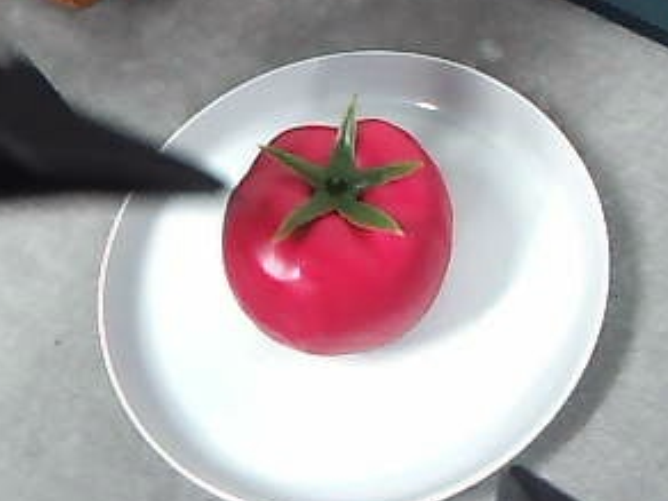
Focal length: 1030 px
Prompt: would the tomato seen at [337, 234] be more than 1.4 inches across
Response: Yes.

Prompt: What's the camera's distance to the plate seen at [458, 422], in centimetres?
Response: 34.9 centimetres.

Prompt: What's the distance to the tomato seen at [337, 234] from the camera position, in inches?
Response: 12.8 inches.

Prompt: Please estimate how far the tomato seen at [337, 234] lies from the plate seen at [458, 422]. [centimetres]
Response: 8.0 centimetres.

